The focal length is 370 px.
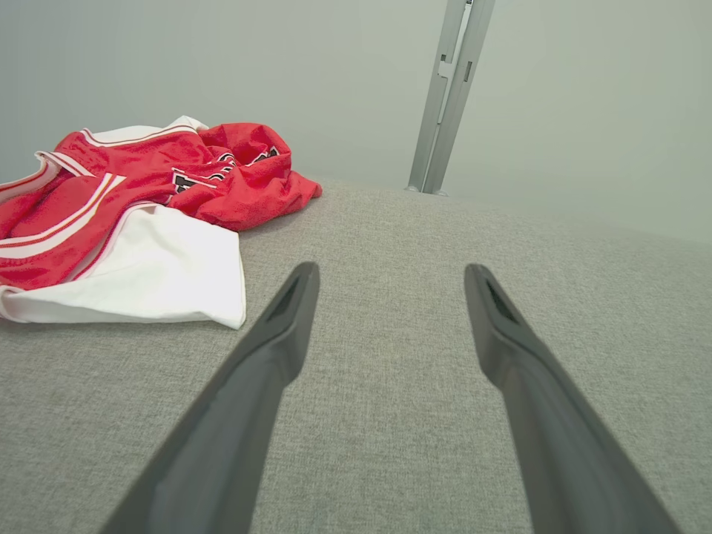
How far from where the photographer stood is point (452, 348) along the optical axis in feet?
0.785

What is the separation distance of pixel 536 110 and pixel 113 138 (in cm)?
70.8

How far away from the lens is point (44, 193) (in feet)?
1.089

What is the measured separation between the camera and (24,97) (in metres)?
0.720

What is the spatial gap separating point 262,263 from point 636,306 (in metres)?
0.320

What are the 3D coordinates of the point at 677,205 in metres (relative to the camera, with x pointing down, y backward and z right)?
(-0.146, -0.785, 0.770)

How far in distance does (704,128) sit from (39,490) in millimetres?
1089

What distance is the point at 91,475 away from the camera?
0.547 ft

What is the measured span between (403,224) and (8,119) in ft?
2.940

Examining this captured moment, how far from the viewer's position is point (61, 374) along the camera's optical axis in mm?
200

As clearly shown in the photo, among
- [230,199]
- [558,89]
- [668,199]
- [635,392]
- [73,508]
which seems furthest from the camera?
[668,199]

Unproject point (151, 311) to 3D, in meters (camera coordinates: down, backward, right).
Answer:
(0.026, -0.221, -0.120)

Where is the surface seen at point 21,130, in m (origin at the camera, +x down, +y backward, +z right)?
(-0.285, -0.758, -0.701)

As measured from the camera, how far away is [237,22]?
2.067 feet

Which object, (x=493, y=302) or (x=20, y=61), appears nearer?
(x=493, y=302)

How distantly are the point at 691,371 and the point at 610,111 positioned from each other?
0.642 meters

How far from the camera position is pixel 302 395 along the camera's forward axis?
0.667 feet

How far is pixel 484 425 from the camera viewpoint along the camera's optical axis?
0.653 ft

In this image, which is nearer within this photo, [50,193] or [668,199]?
[50,193]

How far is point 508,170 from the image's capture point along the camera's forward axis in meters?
0.760

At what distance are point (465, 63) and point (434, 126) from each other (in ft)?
0.413

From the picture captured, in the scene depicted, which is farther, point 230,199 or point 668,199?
point 668,199

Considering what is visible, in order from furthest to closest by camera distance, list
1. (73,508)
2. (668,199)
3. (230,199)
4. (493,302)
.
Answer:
1. (668,199)
2. (230,199)
3. (73,508)
4. (493,302)
